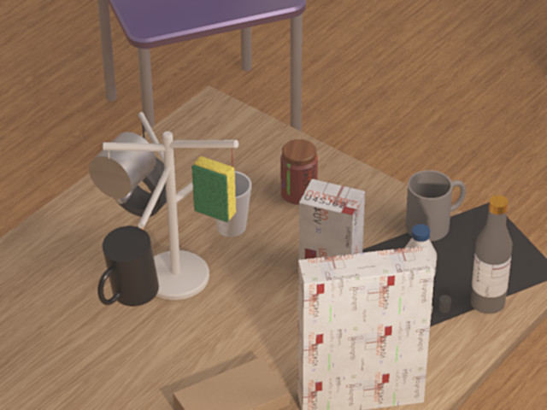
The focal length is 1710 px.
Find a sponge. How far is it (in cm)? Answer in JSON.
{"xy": [214, 189], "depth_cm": 276.9}
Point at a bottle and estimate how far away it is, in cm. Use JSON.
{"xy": [492, 260], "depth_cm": 284.6}
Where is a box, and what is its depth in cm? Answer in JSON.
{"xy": [236, 390], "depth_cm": 276.3}
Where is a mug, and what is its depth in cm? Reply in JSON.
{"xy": [121, 168], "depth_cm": 280.2}
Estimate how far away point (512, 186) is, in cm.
426.8
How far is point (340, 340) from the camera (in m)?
2.652
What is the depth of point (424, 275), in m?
2.587
